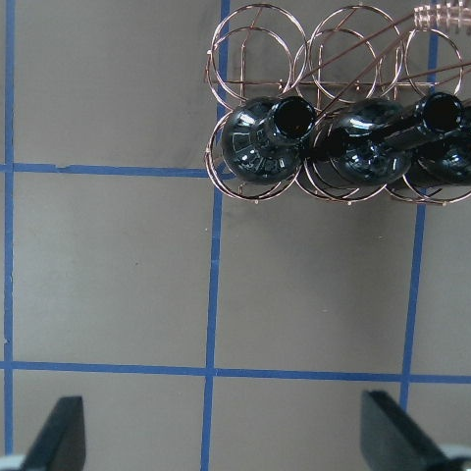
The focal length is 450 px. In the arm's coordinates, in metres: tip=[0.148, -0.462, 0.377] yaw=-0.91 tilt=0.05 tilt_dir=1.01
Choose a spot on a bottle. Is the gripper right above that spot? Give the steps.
Bottle: at (276, 120)
Spot straight below the gripper: (202, 268)
Gap right in the picture ≈ 0.041 m
Gap up in the picture ≈ 0.121 m
Picture right, in the arm's axes = (cos(yaw), sin(yaw)) = (cos(-0.91), sin(-0.91)) = (0.614, -0.790)
Picture up, in the arm's axes = (-sin(yaw), cos(yaw)) = (0.790, 0.614)
Move = gap right × picture right + gap up × picture up = 0.041 × (0.614, -0.790) + 0.121 × (0.790, 0.614) = (0.121, 0.042) m
New position = tip + move = (0.148, -0.462) + (0.121, 0.042) = (0.269, -0.420) m
Distance to move = √(0.121² + 0.042²) = 0.128 m
Lined up (within 0.02 m)? 0.128 ≥ 0.02, so no
